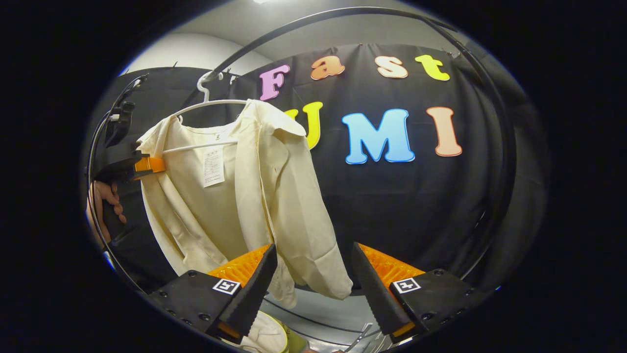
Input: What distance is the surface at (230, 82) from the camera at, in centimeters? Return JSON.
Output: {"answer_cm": 99.6}
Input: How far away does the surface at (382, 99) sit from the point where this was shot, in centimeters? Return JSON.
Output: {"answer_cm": 70.3}
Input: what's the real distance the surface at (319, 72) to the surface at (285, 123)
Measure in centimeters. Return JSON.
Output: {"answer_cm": 91.6}
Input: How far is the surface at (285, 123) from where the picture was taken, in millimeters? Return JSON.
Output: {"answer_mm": 253}
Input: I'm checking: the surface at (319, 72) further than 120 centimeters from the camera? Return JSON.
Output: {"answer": false}
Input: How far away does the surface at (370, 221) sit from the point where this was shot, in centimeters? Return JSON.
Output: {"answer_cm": 81.5}
